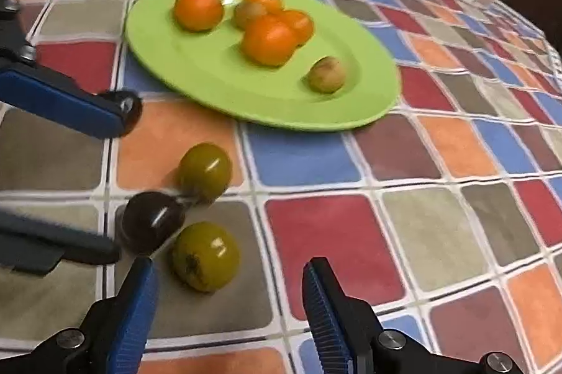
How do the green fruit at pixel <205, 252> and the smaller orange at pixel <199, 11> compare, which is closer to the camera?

the green fruit

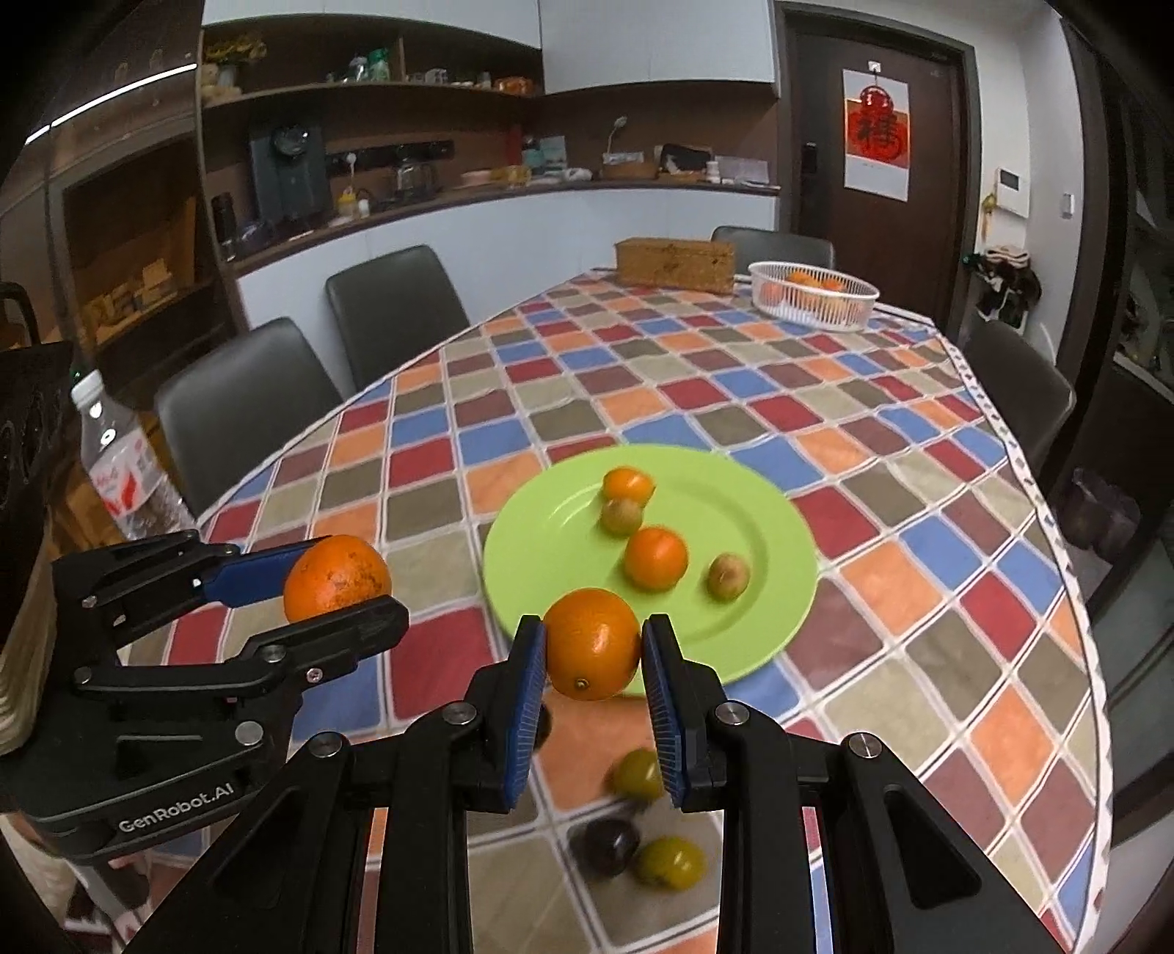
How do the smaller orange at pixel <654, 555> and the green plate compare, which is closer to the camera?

the smaller orange

